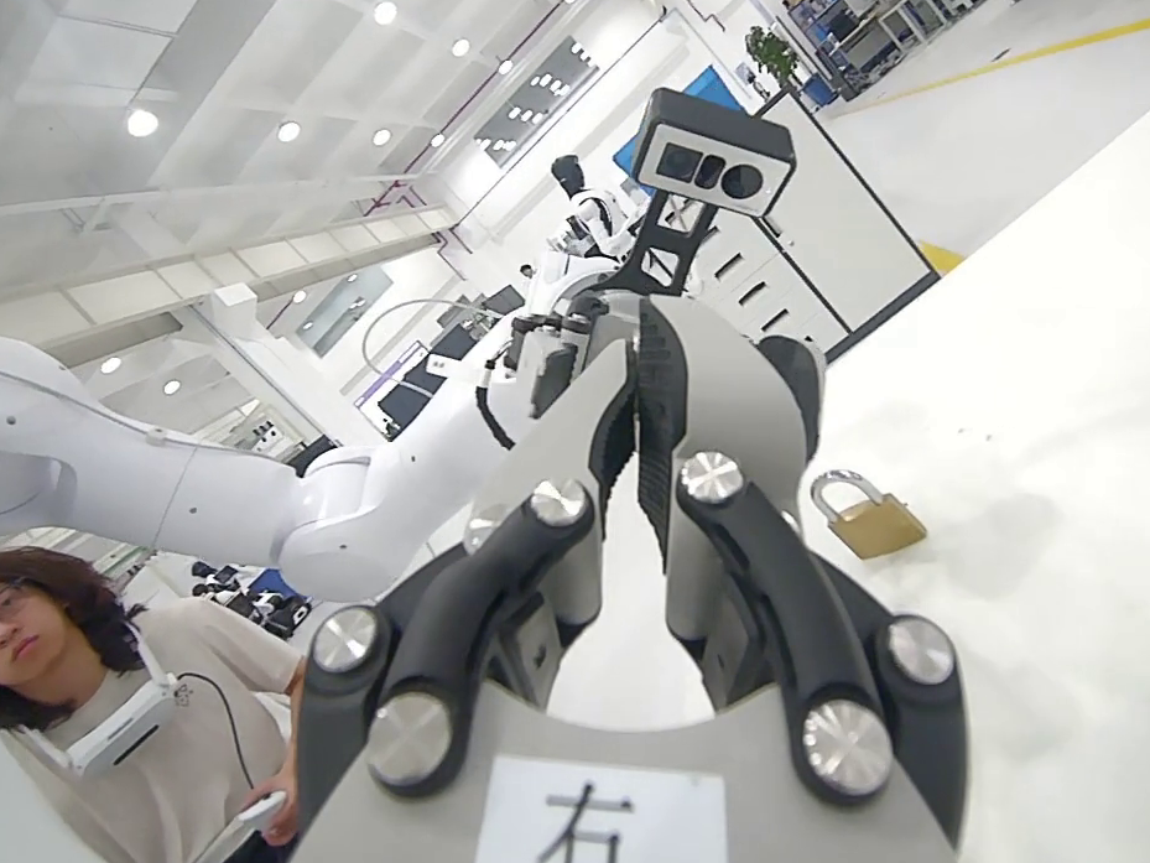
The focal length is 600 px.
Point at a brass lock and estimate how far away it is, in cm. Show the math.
Position in the image: (865, 514)
Opposite edges: (839, 538), (885, 493)
Size in the image = √((885 − 839)² + (538 − 493)²) = 64 px
Real size ≈ 3.9 cm
Depth = focal length × real size / size in the image = 600 × 3.9 / 64 = 36.6 cm
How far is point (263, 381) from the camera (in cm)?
515.4
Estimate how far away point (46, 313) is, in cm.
391.5
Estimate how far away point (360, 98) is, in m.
5.052
